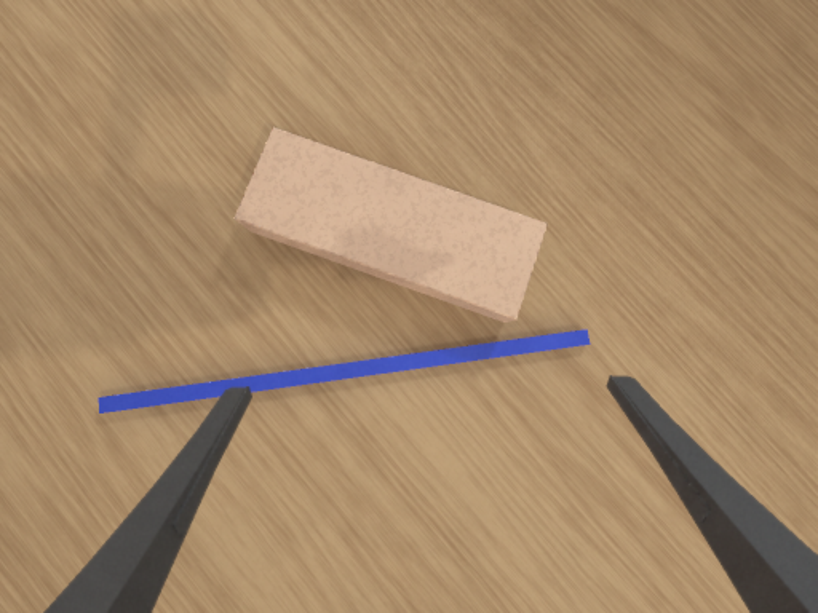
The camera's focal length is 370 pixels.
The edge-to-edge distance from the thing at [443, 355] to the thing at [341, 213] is 1.0 centimetres.
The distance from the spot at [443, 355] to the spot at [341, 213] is 9.3 centimetres.
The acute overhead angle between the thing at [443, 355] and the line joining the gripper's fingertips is 6 degrees.
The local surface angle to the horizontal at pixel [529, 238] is 0 degrees.
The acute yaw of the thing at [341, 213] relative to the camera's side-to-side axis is 20 degrees.
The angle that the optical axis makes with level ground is 84 degrees.
